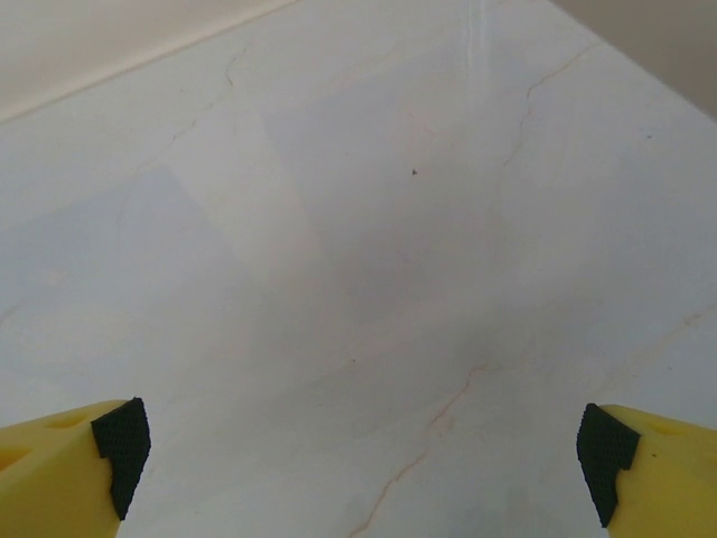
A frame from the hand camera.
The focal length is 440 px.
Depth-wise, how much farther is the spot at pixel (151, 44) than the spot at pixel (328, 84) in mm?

Something like 88 mm.

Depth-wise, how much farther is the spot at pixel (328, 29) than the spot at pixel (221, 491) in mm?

Something like 176 mm.

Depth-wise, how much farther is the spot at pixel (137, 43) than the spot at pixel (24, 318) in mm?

Something like 145 mm.

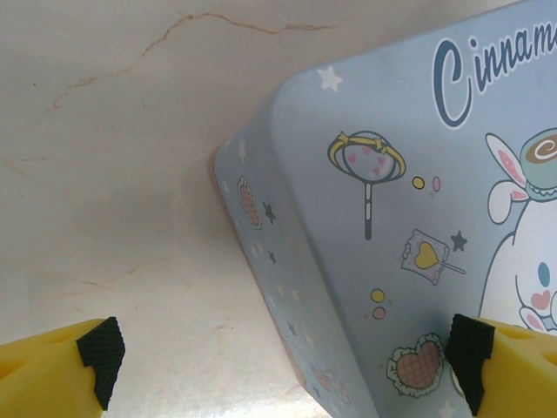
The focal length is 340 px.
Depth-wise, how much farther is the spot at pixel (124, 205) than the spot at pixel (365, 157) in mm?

Something like 43 mm.

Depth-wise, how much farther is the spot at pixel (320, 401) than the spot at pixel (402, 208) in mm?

Something like 48 mm.

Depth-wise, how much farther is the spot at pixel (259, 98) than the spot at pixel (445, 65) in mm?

Something like 55 mm.

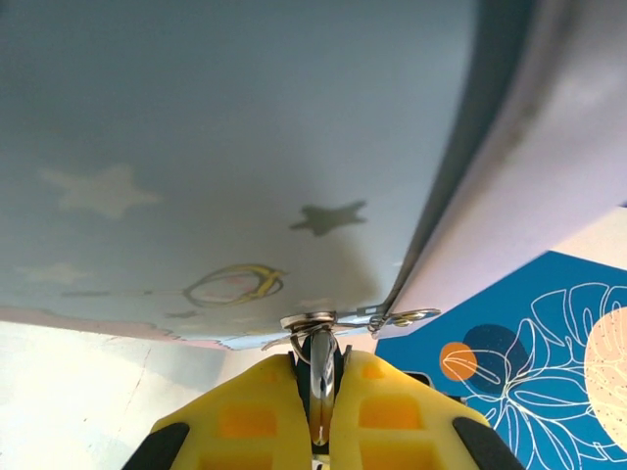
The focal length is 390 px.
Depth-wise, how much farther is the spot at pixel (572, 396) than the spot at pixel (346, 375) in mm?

Something like 525 mm.

